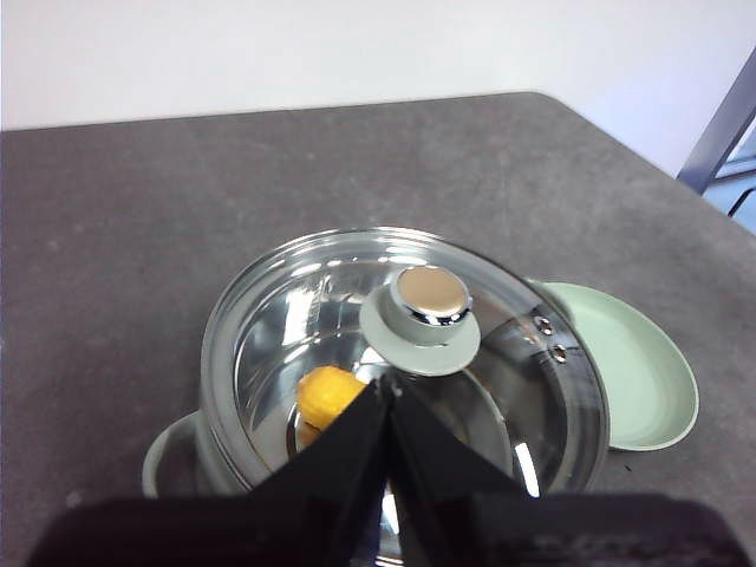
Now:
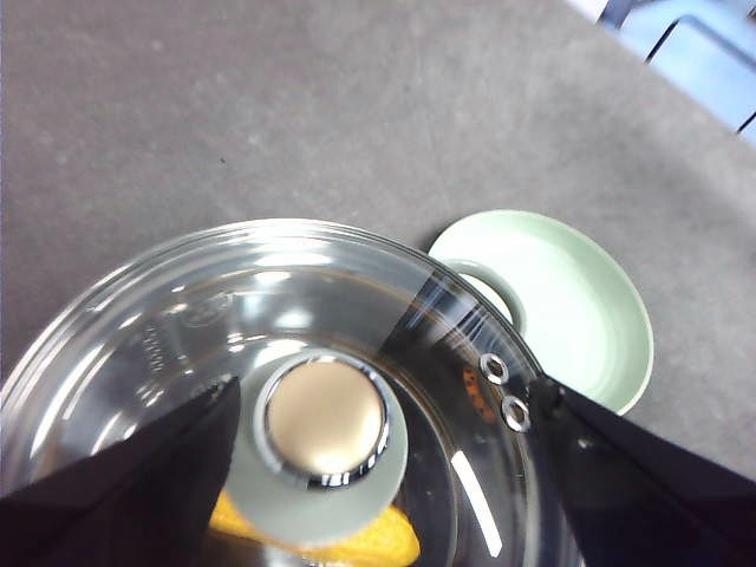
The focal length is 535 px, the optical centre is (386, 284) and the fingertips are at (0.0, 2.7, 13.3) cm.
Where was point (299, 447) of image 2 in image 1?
[416, 302]
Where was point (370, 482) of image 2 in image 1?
[456, 342]
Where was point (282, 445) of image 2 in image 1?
[407, 300]
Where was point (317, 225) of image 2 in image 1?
[427, 235]
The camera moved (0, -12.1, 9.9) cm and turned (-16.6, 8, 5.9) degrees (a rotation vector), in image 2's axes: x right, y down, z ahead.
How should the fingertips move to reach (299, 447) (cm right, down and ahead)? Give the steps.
In image 1: (416, 302)
Lens distortion: small
Corrected for the turn = (416, 302) rotated by (16.6, -8, -5.9) degrees = (334, 144)
Parallax in y = 144 − 447 = -303 px
Pixels from centre = 144 − 284 = -140 px
Depth = (focal length × move down − pixels from centre × move ahead) / parallax = (535 × (-12.1) − (-140) × 9.9) / (-303) = (-6473.5 − (-1386)) / (-303) = -5087.5 / (-303) = 16.8 cm
Right of the camera = (x − centre x) × depth / focal length = (299 − 386) × 16.8 / 535 = -2.7 cm
Down from the camera = (y − centre y) × depth / focal length = (447 − 284) × 16.8 / 535 = 5.1 cm
From the fingertips = (right, down, depth) − fingertips = (-2.7, 5.1, 16.8) − (0.0, 2.7, 13.3) = (-2.7, 2.4, 3.5) cm
Between the fingers? no
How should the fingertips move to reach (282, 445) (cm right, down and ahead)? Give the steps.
In image 1: (407, 300)
Lens distortion: small
Corrected for the turn = (407, 300) rotated by (16.6, -8, -5.9) degrees = (324, 143)
Parallax in y = 143 − 445 = -302 px
Pixels from centre = 143 − 284 = -141 px
Depth = (focal length × move down − pixels from centre × move ahead) / parallax = (535 × (-12.1) − (-141) × 9.9) / (-302) = (-6473.5 − (-1395.9)) / (-302) = -5077.6 / (-302) = 16.8 cm
Right of the camera = (x − centre x) × depth / focal length = (282 − 386) × 16.8 / 535 = -3.3 cm
Down from the camera = (y − centre y) × depth / focal length = (445 − 284) × 16.8 / 535 = 5.1 cm
From the fingertips = (right, down, depth) − fingertips = (-3.3, 5.1, 16.8) − (0.0, 2.7, 13.3) = (-3.3, 2.4, 3.5) cm
Between the fingers? no
